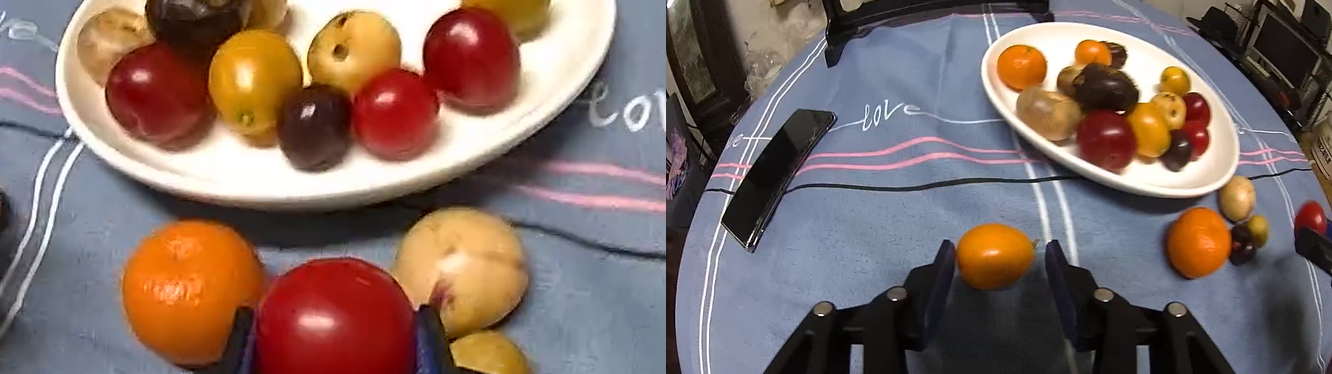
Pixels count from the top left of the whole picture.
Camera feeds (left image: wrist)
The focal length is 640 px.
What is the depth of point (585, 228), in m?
0.206
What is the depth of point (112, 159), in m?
0.218
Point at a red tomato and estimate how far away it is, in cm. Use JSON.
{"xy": [336, 357], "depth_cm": 10.3}
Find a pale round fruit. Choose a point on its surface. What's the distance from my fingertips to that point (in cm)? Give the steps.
Where the fingertips would meet: pixel (345, 340), depth ≈ 12.9 cm
Pale round fruit: pixel (469, 282), depth ≈ 17.5 cm
Forward = object depth - fingertip depth = 17.5 - 12.9 = 4.6 cm
Right of the fingertips ≈ 3.5 cm
Down from the fingertips ≈ -0.3 cm
Total distance = sqrt(forward^2 + right^2 + down^2) = sqrt(4.6^2 + 3.5^2 + (-0.3)^2) = 5.8 cm
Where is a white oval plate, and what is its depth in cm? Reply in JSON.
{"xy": [567, 70], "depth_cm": 22.9}
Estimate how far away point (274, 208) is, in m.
0.211
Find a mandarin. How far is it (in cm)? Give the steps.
Position in the image: (191, 289)
Edge pixels: (147, 346), (230, 227)
Size in pixels = sqrt((230 - 147)^2 + (346 - 227)^2) = 145 px
Actual size ≈ 4.4 cm
Depth = focal length * actual size / size in pixels = 640 * 4.4 / 145 = 19.4 cm
